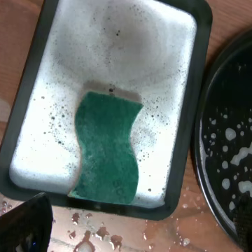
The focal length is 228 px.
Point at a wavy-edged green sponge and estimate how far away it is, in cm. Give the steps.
Position in the image: (106, 150)
Edges: (103, 202), (110, 95)
Size in pixels = √((110 − 103)² + (202 − 95)²) = 107 px
True size ≈ 11.3 cm
Depth = focal length × true size / size in pixels = 228 × 11.3 / 107 = 24.1 cm
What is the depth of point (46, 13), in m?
0.242
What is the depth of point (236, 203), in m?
0.307
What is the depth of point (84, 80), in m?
0.260
